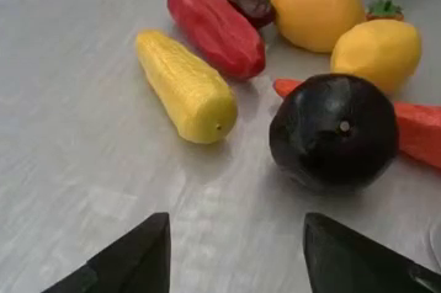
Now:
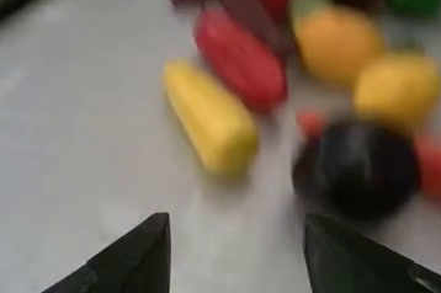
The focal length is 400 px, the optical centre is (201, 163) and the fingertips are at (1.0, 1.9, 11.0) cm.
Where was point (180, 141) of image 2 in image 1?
[156, 113]
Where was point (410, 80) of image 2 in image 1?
[388, 44]
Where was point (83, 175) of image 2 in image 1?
[60, 155]
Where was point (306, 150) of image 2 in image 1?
[283, 116]
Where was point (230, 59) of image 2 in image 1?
[206, 28]
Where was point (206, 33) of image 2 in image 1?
[180, 2]
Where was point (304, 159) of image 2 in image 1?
[282, 125]
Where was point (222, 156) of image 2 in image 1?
[199, 126]
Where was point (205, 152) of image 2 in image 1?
[181, 122]
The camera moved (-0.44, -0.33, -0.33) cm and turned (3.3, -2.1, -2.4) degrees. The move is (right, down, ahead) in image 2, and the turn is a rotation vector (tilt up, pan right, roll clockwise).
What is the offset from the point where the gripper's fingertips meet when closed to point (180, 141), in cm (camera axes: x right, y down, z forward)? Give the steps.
Same point in image 1: (156, 113)
Lens distortion: small
Without the rotation = (156, 113) rotated by (-3.3, 2.1, 2.4) degrees = (173, 135)
Shift in x = 173 - 180 = -7 px, too small to triangulate
Estimated depth ≈ 29.5 cm
Right of the camera = (x - centre x) * depth / focal length = (180 - 201) * 29.5 / 400 = -1.5 cm
Down from the camera = (y - centre y) * depth / focal length = (141 - 163) * 29.5 / 400 = -1.6 cm
From the fingertips = (right, down, depth) - fingertips = (-1.5, -1.6, 29.5) - (1.0, 1.9, 11.0) = (-2.5, -3.5, 18.5) cm
Between the fingers? no
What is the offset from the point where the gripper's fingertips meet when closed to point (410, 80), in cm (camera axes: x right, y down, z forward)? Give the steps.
Same point in image 1: (388, 44)
Lens distortion: small
Without the rotation = (388, 44) rotated by (-3.3, 2.1, 2.4) degrees = (408, 75)
Shift in y = 75 - 80 = -5 px, too small to triangulate
Estimated depth ≈ 27.9 cm
Right of the camera ≈ 14.7 cm
Down from the camera ≈ -5.9 cm
From the fingertips = (right, down, depth) - fingertips = (14.7, -5.9, 27.9) - (1.0, 1.9, 11.0) = (13.7, -7.8, 16.9) cm
Between the fingers? no
